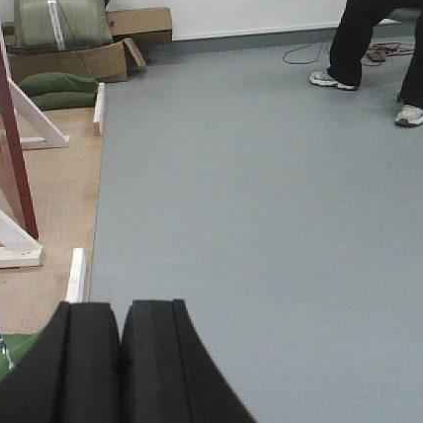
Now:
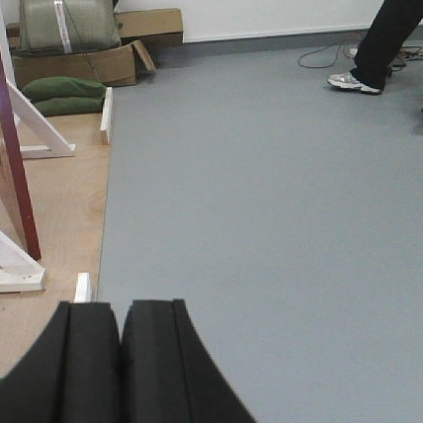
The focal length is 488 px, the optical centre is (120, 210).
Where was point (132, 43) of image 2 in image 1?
[124, 41]
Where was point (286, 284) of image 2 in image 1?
[264, 257]
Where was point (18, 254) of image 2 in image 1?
[18, 232]
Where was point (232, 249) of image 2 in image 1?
[216, 228]
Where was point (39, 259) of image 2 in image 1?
[36, 238]
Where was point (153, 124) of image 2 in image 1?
[144, 117]
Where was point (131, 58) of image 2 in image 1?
[123, 55]
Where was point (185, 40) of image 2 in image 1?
[174, 37]
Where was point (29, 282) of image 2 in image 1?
[28, 257]
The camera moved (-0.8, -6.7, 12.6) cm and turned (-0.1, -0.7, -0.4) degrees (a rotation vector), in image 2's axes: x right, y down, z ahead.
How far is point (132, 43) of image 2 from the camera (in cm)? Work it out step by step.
In image 1: (124, 41)
Lens distortion: small
Without the rotation = (124, 41) rotated by (0.1, 0.7, 0.4) degrees = (131, 40)
Parallax in y = 40 - 43 = -3 px, too small to triangulate
Depth ~ 313.5 cm
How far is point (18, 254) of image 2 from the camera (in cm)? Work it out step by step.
In image 1: (18, 232)
Lens distortion: small
Without the rotation = (18, 232) rotated by (0.1, 0.7, 0.4) degrees = (24, 230)
Parallax in y = 230 - 254 = -24 px
Pixels from centre = 230 - 210 = 20 px
Depth = (focal length * move down - pixels from centre * move ahead) / parallax = (488 * (-6.7) - 20 * 12.6) / (-24) = (-3269.6 - 252) / (-24) = -3521.6 / (-24) = 146.7 cm
